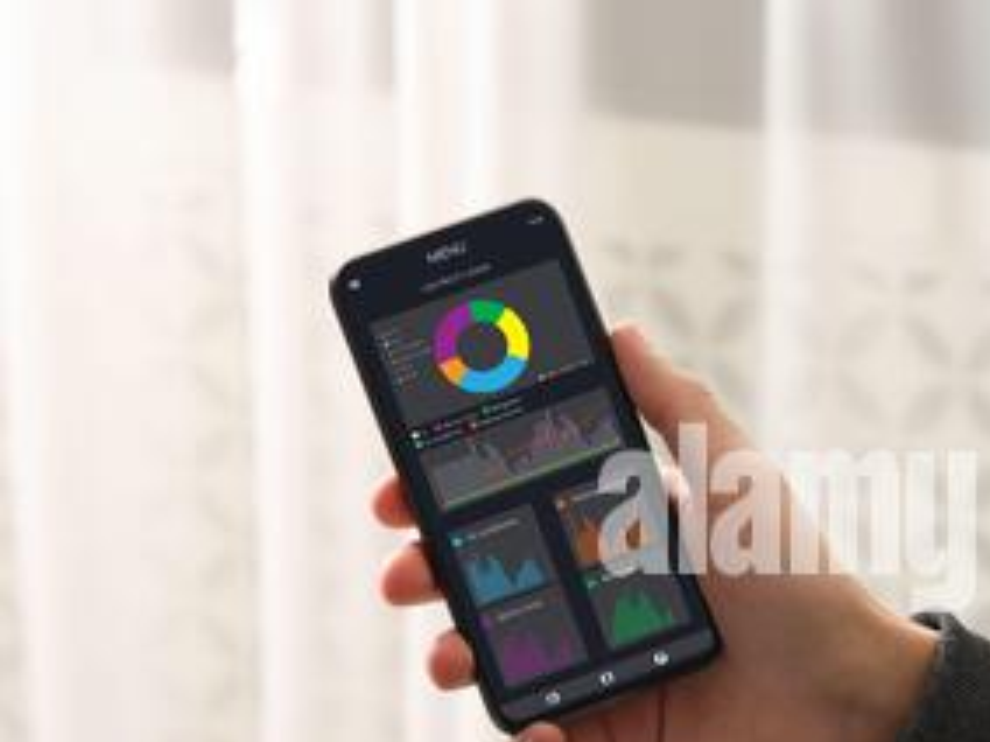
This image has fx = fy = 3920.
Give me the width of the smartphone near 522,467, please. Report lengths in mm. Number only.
75
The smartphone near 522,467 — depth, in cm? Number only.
122.0
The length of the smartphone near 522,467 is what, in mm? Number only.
155
